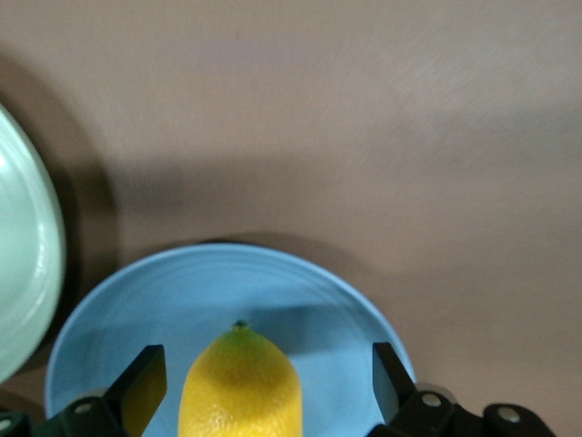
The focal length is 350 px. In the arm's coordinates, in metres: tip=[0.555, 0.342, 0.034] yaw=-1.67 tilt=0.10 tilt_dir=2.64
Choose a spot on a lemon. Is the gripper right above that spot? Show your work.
Lemon: at (241, 387)
Where the gripper would land: (275, 316)
Offset right in the image ≈ -0.011 m
Offset up in the image ≈ -0.009 m
Image right, in the arm's axes = (cos(yaw), sin(yaw)) = (cos(-1.67), sin(-1.67)) = (-0.099, -0.995)
Image up, in the arm's axes = (-sin(yaw), cos(yaw)) = (0.995, -0.099)
Move = offset right × image right + offset up × image up = -0.011 × (-0.099, -0.995) + (-0.009) × (0.995, -0.099) = (-0.008, 0.012) m
New position = tip + move = (0.555, 0.342) + (-0.008, 0.012) = (0.547, 0.354) m
Length of the move = √((-0.008)² + 0.012²) = 0.014 m
Lined up (within 0.02 m)? 0.014 < 0.02, so yes
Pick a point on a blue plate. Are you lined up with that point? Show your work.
Blue plate: at (182, 291)
Where the gripper would land: (275, 316)
Offset right in the image ≈ -0.050 m
Offset up in the image ≈ 0.015 m
Image right, in the arm's axes = (cos(yaw), sin(yaw)) = (cos(-1.67), sin(-1.67)) = (-0.099, -0.995)
Image up, in the arm's axes = (-sin(yaw), cos(yaw)) = (0.995, -0.099)
Move = offset right × image right + offset up × image up = -0.050 × (-0.099, -0.995) + 0.015 × (0.995, -0.099) = (0.020, 0.048) m
New position = tip + move = (0.555, 0.342) + (0.020, 0.048) = (0.575, 0.390) m
Length of the move = √(0.020² + 0.048²) = 0.052 m
Lined up (within 0.02 m)? 0.052 ≥ 0.02, so no
